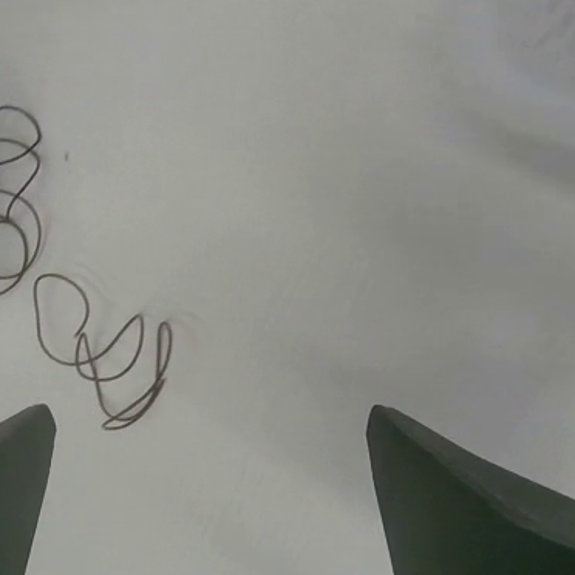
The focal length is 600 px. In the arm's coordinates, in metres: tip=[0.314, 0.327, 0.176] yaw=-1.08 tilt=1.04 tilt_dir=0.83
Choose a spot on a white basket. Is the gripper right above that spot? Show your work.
White basket: at (572, 61)
Where the gripper would land: (378, 404)
Gap right in the image ~ 0.090 m
Gap up in the image ~ 0.149 m
Image right, in the arm's axes = (cos(yaw), sin(yaw)) = (cos(-1.08), sin(-1.08)) = (0.471, -0.882)
Image up, in the arm's axes = (-sin(yaw), cos(yaw)) = (0.882, 0.471)
Move = gap right * image right + gap up * image up = 0.090 * (0.471, -0.882) + 0.149 * (0.882, 0.471) = (0.174, -0.009) m
New position = tip + move = (0.314, 0.327) + (0.174, -0.009) = (0.488, 0.318) m
Length of the move = sqrt(0.174**2 + (-0.009)**2) = 0.174 m
Lined up (within 0.02 m)? 0.174 >= 0.02, so no
